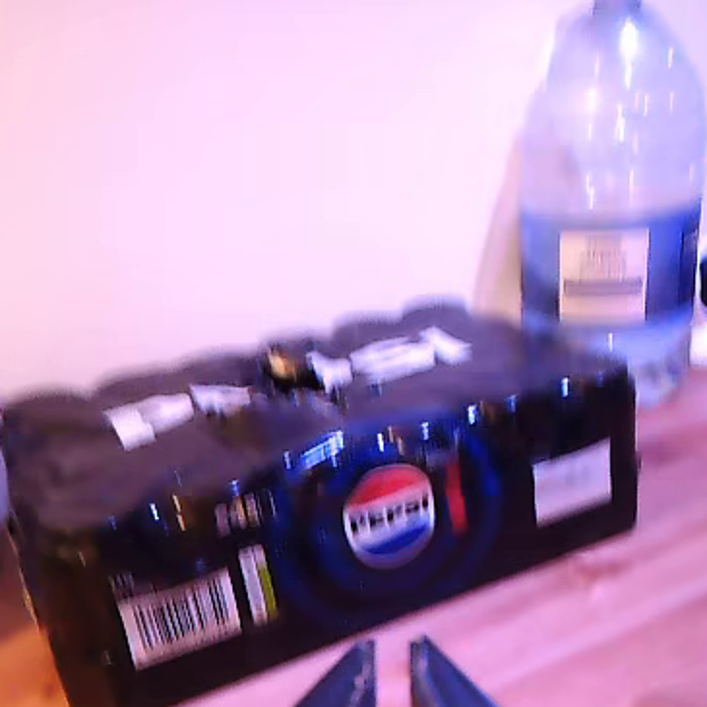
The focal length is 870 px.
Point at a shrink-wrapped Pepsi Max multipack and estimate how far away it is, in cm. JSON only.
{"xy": [225, 514], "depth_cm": 46.3}
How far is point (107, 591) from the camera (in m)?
0.44
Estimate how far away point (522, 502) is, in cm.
54.9
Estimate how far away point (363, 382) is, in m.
0.58
